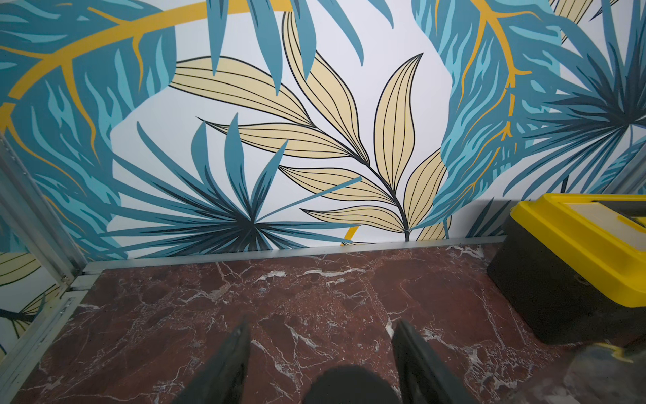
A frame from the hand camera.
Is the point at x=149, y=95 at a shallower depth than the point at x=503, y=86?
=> Yes.
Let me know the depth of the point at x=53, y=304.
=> 352 mm.
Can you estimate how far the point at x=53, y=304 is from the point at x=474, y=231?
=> 842 mm.
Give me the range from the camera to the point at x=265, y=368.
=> 299 mm.
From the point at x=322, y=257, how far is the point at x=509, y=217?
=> 347 mm.
